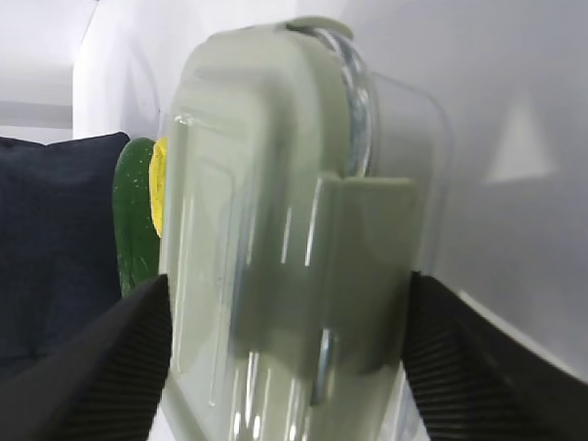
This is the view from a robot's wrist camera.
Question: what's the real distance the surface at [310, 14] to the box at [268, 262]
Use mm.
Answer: roughly 131 millimeters

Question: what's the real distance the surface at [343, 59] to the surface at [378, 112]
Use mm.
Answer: roughly 14 millimeters

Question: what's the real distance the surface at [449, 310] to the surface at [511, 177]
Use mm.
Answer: roughly 43 millimeters

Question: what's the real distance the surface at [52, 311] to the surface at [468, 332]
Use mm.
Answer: roughly 356 millimeters

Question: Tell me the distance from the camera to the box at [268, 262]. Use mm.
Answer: roughly 109 millimeters

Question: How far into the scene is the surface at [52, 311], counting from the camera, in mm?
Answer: roughly 368 millimeters

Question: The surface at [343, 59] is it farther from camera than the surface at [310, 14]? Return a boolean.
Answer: false

